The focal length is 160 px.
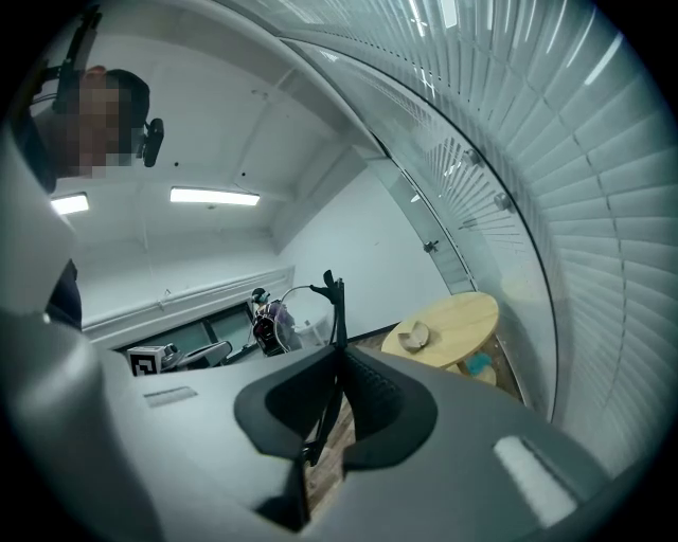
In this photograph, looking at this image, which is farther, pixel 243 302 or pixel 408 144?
pixel 243 302

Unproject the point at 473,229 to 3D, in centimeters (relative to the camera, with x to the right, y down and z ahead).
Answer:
(65.6, -19.3, 64.8)

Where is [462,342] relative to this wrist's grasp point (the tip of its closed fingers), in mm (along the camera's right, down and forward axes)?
(459, 223, 370)

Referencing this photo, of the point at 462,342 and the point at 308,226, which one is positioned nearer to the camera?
the point at 462,342

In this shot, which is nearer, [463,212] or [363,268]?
[463,212]

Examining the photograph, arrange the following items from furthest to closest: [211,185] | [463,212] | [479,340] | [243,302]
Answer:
[243,302], [211,185], [463,212], [479,340]

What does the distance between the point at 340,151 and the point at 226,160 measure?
5.997ft

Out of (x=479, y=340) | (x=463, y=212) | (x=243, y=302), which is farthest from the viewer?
(x=243, y=302)

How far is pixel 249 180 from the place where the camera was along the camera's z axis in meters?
2.29

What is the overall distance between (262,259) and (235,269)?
2.130 ft

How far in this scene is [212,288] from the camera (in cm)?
213.9

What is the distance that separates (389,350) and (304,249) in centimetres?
276.7

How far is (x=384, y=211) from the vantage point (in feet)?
7.44

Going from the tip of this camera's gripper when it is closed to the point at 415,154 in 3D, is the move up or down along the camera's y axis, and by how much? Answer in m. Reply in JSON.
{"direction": "up", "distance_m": 0.688}

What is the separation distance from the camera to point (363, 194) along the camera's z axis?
2365 mm

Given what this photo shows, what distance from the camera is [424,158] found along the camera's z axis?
2.154 ft

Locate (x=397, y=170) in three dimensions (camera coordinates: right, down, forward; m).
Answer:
(0.776, -1.320, 1.908)

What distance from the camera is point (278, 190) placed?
8.953 ft

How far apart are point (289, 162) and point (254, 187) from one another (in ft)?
2.46

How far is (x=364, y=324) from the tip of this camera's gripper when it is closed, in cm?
292.4

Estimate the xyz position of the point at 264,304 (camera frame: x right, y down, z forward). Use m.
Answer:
(-0.861, 0.411, 1.684)

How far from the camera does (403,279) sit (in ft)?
7.65

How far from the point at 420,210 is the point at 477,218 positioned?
138.1 cm

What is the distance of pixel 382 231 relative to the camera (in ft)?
7.68

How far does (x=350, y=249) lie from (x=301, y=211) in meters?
1.34

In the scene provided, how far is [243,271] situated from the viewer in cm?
292.4

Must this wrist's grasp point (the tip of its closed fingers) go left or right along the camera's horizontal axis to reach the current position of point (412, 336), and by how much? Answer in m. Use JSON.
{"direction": "right", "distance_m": 0.354}
